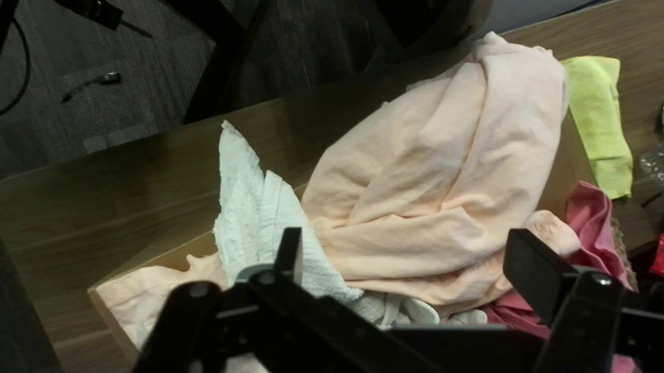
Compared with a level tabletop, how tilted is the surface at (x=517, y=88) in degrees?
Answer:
33
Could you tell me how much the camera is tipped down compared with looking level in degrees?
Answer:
81
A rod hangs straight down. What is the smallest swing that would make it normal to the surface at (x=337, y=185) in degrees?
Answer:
8
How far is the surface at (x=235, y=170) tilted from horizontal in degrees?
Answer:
57
